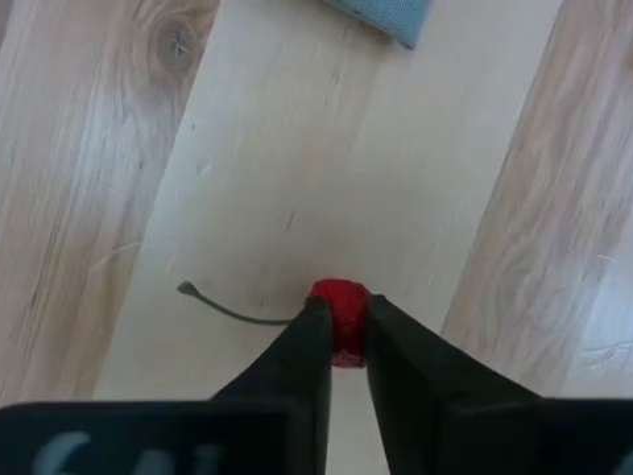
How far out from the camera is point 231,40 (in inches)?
4.25

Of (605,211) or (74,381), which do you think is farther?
(605,211)

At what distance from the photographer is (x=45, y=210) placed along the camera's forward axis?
10.4cm

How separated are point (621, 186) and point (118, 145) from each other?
0.483 feet

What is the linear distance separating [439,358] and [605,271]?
0.096 m

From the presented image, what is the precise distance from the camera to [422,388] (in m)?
0.065

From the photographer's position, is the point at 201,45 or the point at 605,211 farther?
the point at 605,211

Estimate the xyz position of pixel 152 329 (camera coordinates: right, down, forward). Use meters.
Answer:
(-0.044, 0.024, 0.112)

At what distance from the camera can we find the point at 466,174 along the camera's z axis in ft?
0.406

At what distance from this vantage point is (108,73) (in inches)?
4.08

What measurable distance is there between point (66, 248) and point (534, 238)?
0.431 ft

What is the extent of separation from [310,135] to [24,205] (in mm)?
74

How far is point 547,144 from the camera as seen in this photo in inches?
5.02

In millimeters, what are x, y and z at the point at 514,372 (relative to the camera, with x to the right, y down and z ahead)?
(62, 42, 134)

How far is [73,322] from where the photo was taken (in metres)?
0.108

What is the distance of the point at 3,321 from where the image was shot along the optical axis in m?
0.105

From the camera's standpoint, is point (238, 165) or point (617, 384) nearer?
point (238, 165)

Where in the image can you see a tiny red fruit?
[338, 301]
